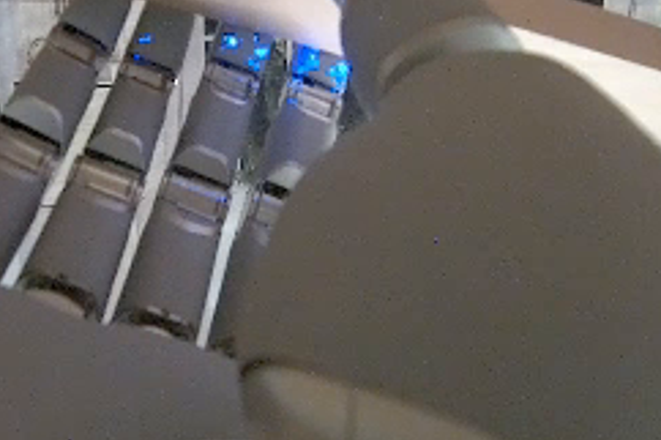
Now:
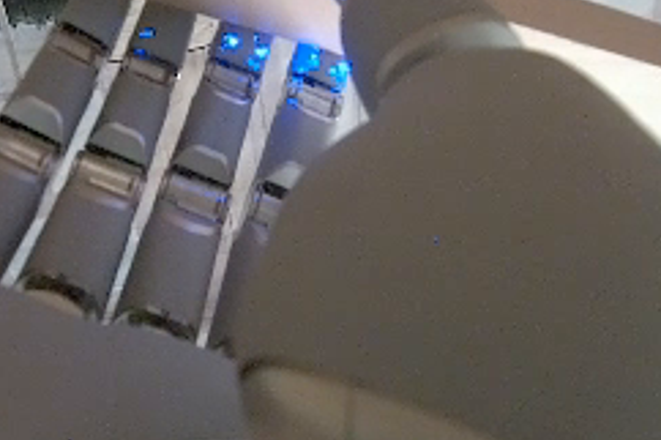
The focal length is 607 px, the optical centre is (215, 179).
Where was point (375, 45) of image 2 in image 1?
on the gripper
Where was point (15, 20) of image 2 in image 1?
out of view
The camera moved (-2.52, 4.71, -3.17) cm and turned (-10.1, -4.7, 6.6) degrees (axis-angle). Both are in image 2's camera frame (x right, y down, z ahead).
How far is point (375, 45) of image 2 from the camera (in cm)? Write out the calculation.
Match in image 1: it moves with the camera, so can't triangulate
Depth ≈ 8.7 cm
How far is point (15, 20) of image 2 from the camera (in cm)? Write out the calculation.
Match in image 1: out of view, so can't triangulate
Depth ≈ 61.9 cm
